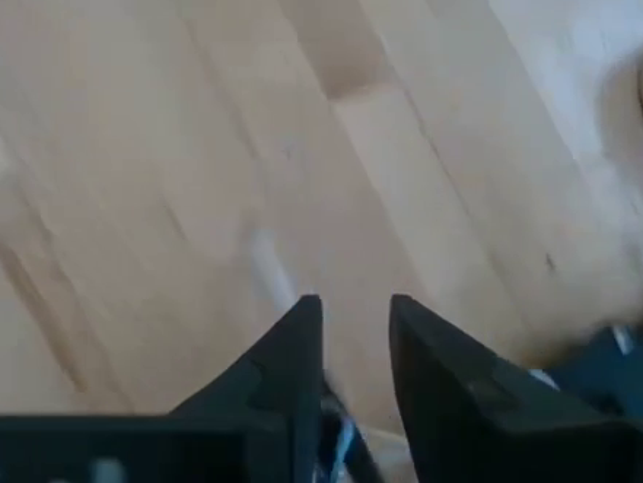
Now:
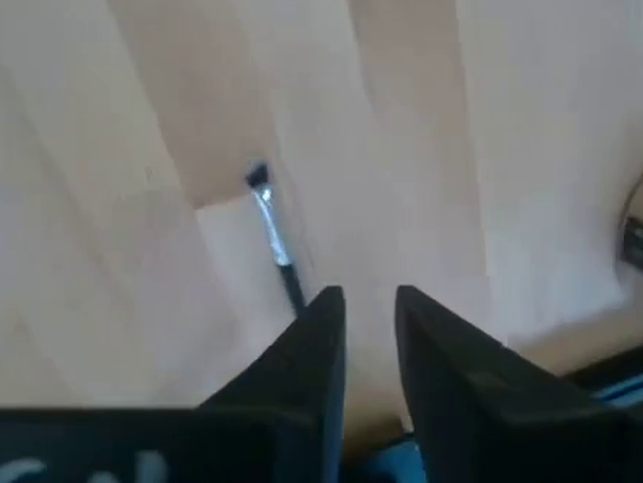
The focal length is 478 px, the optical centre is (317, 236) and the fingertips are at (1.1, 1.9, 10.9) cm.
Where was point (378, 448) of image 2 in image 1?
[569, 364]
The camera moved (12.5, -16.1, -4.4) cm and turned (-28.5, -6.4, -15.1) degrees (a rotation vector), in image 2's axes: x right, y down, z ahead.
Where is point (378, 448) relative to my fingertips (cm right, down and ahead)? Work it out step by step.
Same point in image 1: (569, 364)
Lens distortion: small
With the camera's turn undone = (569, 364) rotated by (28.5, 6.4, 15.1) degrees = (617, 195)
Parallax in y = 195 - 448 = -253 px
Pixels from centre = 195 - 236 = -41 px
Depth = (focal length * move down - pixels from centre * move ahead) / parallax = (478 * (-16.1) - (-41) * (-4.4)) / (-253) = (-7695.8 - 180.4) / (-253) = -7876.2 / (-253) = 31.1 cm
Right of the camera = (x - centre x) * depth / focal length = (378 - 317) * 31.1 / 478 = 4.0 cm
Down from the camera = (y - centre y) * depth / focal length = (448 - 236) * 31.1 / 478 = 13.8 cm
Offset = (right, down, depth) - fingertips = (4.0, 13.8, 31.1) - (1.1, 1.9, 10.9) = (2.9, 11.9, 20.2) cm
Would closing now pinch that exact spot? no
